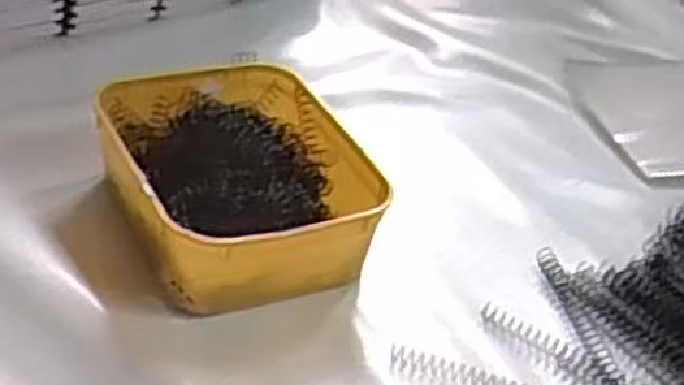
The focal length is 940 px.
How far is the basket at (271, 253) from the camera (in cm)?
64.7
